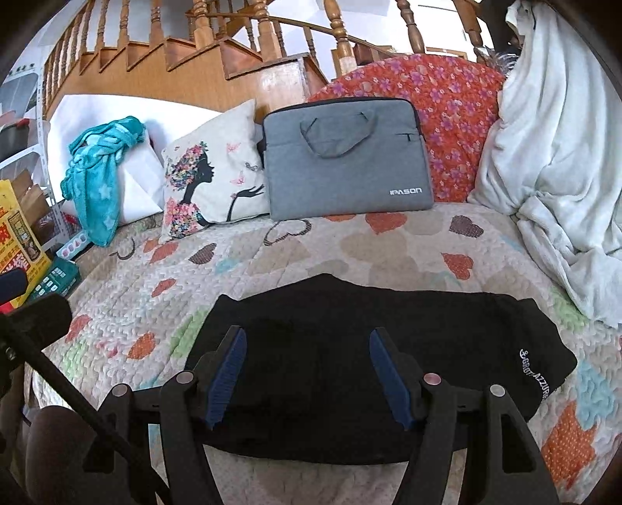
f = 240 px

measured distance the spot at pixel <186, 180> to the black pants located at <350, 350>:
607 mm
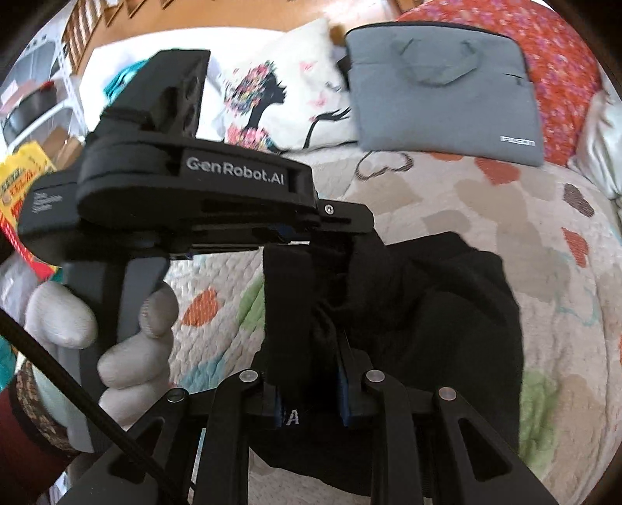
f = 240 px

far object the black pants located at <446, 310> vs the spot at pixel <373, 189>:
the spot at pixel <373, 189>
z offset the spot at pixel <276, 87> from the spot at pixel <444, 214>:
159 mm
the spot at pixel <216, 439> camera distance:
48 mm
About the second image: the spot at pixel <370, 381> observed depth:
72 mm
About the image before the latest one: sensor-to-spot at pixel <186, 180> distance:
567 mm
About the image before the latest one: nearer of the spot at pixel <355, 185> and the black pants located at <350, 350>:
the black pants located at <350, 350>
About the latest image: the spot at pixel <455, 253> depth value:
184 mm
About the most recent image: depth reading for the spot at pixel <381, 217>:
279 mm
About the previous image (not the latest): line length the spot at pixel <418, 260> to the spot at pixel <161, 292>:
476 mm
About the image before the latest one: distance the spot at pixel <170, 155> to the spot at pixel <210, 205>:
282 mm
